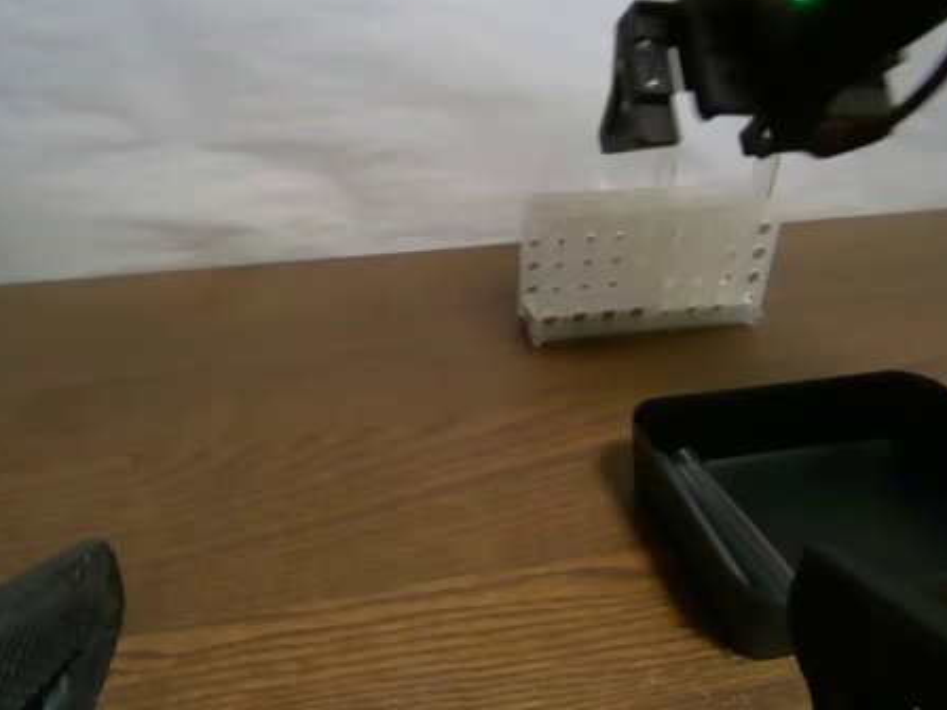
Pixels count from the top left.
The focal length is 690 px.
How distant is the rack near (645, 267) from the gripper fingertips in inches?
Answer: 16.3
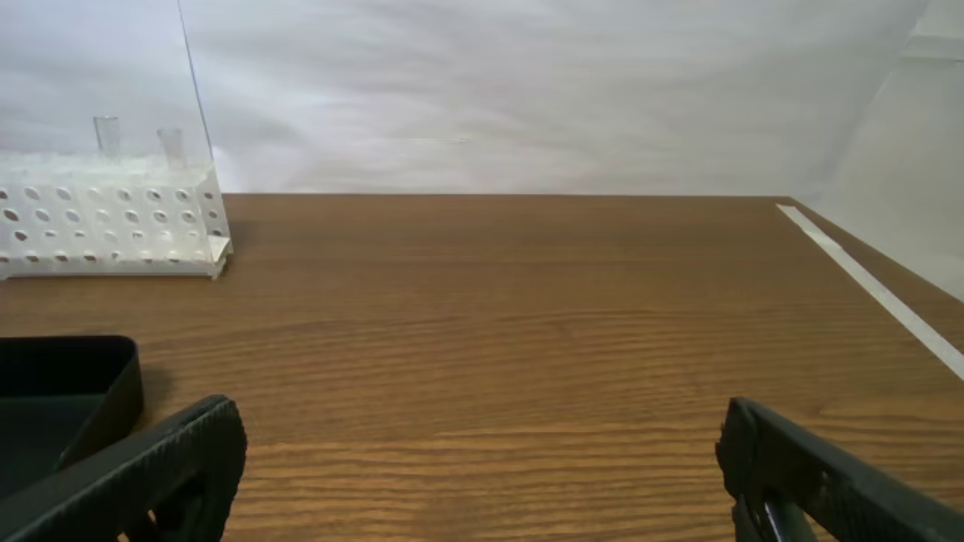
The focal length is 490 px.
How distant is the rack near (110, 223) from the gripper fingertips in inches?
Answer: 17.2
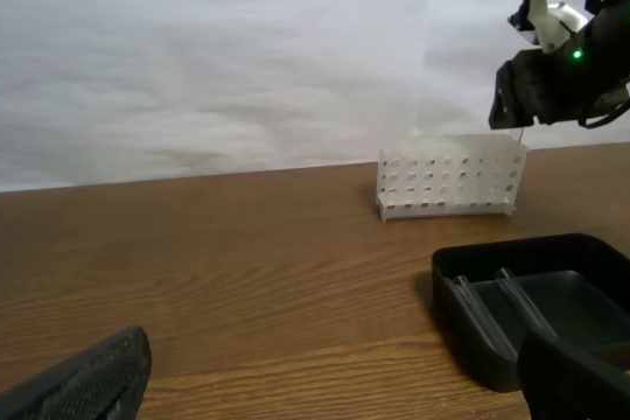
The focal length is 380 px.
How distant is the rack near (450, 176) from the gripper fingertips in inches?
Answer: 16.6
